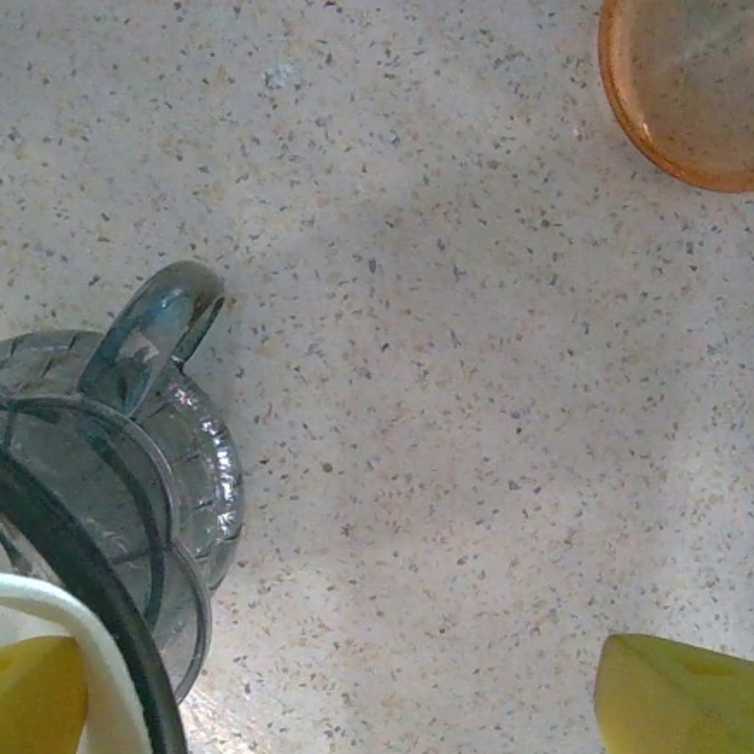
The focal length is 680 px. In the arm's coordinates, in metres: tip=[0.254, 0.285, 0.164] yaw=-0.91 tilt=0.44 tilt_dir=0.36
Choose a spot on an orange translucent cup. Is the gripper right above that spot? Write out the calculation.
Orange translucent cup: pixel (716, 94)
Where the gripper would land: (279, 498)
Error right in the picture ~ 0.165 m
Error up in the picture ~ 0.149 m
Picture right, in the arm's axes = (cos(yaw), sin(yaw)) = (cos(-0.91), sin(-0.91)) = (0.614, -0.790)
Picture up, in the arm's axes = (-sin(yaw), cos(yaw)) = (0.790, 0.614)
Move = error right * picture right + error up * picture up = 0.165 * (0.614, -0.790) + 0.149 * (0.790, 0.614) = (0.219, -0.039) m
Goal = tip + move = (0.254, 0.285) + (0.219, -0.039) = (0.473, 0.246) m
Distance to move = sqrt(0.219**2 + (-0.039)**2) = 0.222 m
Lined up (within 0.02 m)? 0.222 >= 0.02, so no
